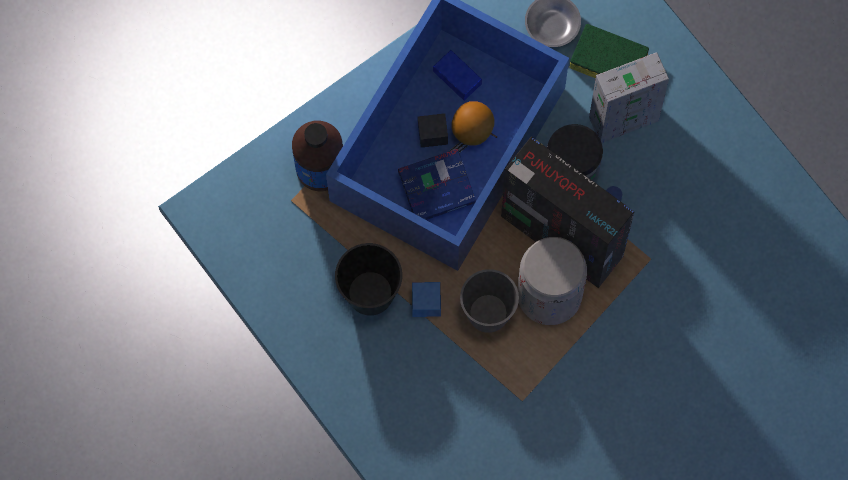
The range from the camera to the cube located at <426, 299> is 3.4 metres.
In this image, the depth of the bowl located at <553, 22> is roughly 3.6 metres.
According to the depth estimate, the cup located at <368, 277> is 3.5 metres from the camera.
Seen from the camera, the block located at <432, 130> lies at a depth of 3.5 metres.
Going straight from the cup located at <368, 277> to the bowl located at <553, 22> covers 0.4 metres.
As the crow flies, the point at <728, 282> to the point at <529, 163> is 0.4 metres.
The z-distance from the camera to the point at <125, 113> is 4.5 metres.
